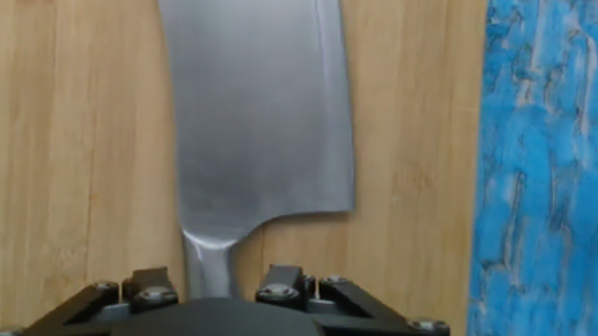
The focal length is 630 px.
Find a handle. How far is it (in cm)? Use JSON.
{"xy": [207, 253], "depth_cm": 28.6}
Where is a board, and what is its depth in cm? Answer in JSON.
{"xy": [73, 198], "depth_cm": 29.8}
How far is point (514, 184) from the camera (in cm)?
30.5
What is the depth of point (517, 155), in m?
0.305
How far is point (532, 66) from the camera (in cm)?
30.4
